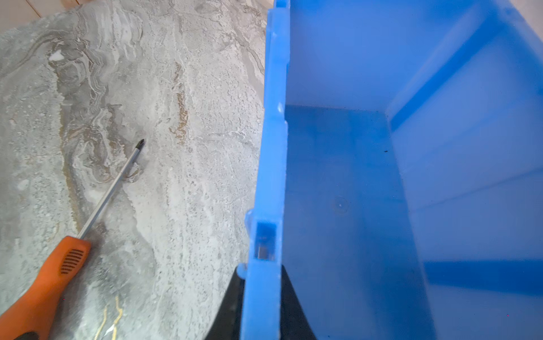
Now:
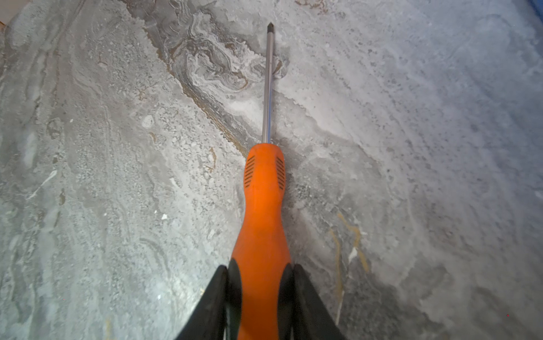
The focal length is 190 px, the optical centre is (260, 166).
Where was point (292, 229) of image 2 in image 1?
[81, 301]
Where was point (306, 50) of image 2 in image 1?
[157, 167]
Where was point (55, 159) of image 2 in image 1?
out of view
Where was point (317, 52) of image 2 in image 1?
[163, 171]
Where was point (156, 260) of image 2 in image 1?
out of view
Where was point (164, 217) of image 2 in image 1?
out of view
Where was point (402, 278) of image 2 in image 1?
out of view
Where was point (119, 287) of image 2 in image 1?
out of view
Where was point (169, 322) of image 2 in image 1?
out of view
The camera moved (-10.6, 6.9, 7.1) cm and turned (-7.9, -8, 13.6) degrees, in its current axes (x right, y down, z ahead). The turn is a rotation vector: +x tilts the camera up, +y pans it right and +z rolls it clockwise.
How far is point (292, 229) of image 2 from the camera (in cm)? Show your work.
Same point in image 1: (81, 301)
Lens distortion: small, but non-square pixels can throw off triangulation
Depth by eye ~ 10.1 cm
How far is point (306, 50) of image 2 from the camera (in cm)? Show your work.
Same point in image 1: (157, 167)
Lens distortion: small, but non-square pixels can throw off triangulation
Depth by eye ~ 12.9 cm
